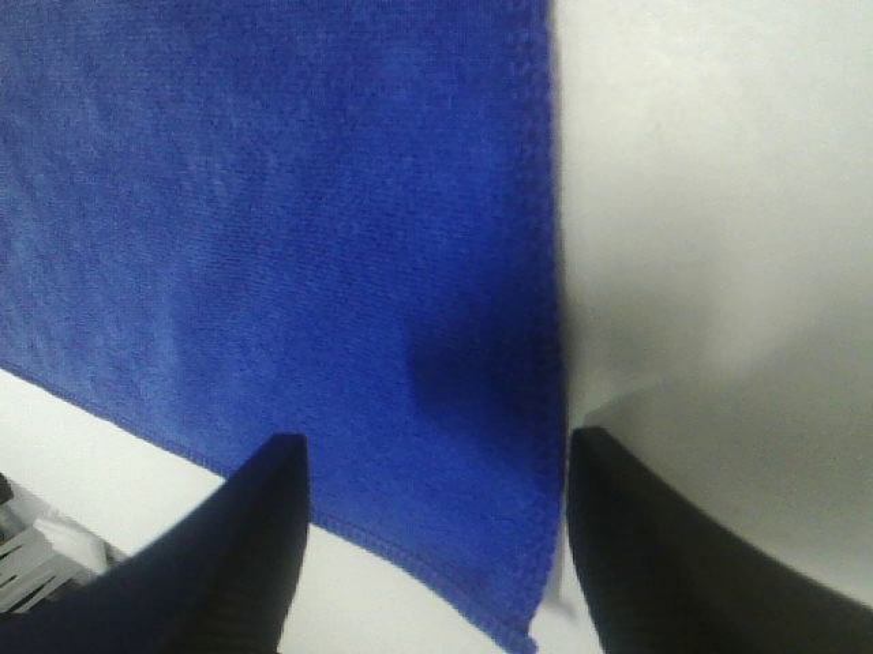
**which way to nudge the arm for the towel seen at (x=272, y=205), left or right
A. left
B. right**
A

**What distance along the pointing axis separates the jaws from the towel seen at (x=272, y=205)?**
0.021m

